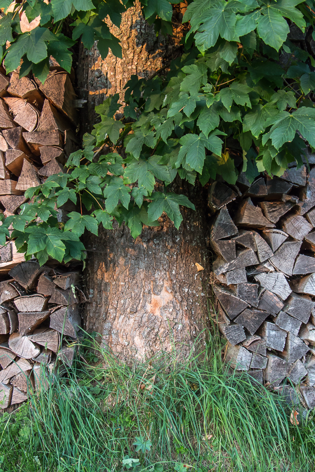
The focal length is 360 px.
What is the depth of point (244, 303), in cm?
128.3
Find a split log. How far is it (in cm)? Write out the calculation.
Location: (251, 216)
Edge pixels: (239, 209), (273, 227)
Apparent size = √((273 - 239)² + (227 - 209)²) = 38 px
Actual size ≈ 13.8 cm
Distance = focal length · actual size / apparent size = 360 · 13.8 / 38 = 130.7 cm
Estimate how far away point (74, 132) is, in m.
1.407
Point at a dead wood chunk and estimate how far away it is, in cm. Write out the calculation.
Location: (60, 93)
Edge pixels: (49, 72), (77, 122)
Apparent size = √((77 - 49)² + (122 - 72)²) = 57 px
Actual size ≈ 20.3 cm
Distance = focal length · actual size / apparent size = 360 · 20.3 / 57 = 128.2 cm
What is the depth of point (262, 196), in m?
1.282
